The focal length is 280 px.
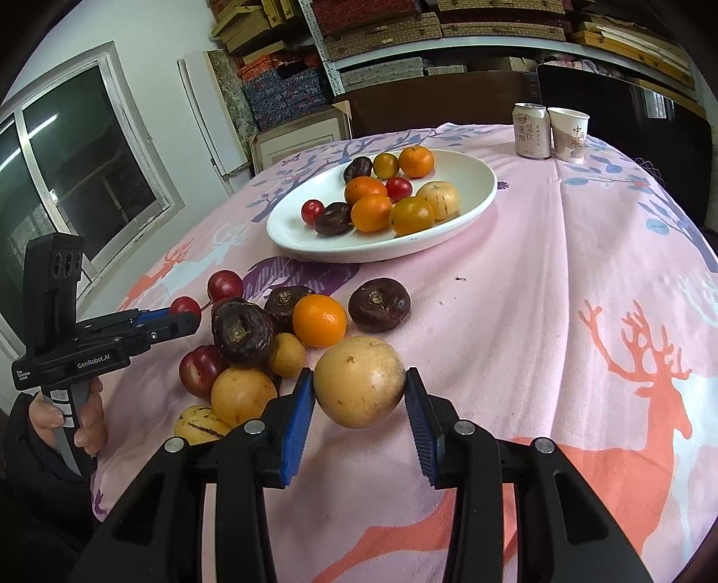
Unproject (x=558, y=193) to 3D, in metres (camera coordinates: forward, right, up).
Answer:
(0.244, 0.230, 0.131)

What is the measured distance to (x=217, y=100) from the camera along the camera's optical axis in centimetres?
108.1

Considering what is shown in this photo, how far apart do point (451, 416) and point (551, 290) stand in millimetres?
138

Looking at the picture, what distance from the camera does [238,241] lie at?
1.221 feet

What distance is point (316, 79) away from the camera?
1061mm

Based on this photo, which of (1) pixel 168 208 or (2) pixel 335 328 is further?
(1) pixel 168 208

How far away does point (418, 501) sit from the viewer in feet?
0.334

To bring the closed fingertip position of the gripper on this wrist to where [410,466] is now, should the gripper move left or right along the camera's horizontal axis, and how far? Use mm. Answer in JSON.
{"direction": "right", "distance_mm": 23}

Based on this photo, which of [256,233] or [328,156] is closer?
[256,233]

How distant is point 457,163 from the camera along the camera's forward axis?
301 mm

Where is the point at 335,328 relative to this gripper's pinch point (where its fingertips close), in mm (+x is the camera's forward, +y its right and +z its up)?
(45, -17, 22)

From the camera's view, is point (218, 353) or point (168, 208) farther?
point (168, 208)

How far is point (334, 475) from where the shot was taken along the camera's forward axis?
0.121 meters

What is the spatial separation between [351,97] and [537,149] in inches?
42.12

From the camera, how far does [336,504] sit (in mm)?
109

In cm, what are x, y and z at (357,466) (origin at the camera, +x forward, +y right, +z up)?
(12.3, -0.2, -8.1)

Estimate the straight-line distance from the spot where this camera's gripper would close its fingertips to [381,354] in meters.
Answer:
0.025

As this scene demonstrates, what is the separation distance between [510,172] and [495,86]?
89.3cm

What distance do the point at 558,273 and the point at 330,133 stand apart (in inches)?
51.06

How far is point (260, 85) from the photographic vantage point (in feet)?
3.780

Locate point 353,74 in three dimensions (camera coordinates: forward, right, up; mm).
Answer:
(975, -35, 1100)

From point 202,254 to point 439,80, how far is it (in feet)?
3.714

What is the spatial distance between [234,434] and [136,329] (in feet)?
0.468

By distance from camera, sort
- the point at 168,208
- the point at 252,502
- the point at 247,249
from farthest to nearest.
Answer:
the point at 168,208
the point at 247,249
the point at 252,502

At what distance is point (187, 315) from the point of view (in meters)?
0.183

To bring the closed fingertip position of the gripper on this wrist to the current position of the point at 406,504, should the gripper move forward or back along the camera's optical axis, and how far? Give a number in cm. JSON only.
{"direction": "back", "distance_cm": 2.7}

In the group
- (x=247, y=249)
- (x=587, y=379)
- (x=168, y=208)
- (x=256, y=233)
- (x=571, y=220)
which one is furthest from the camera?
(x=168, y=208)
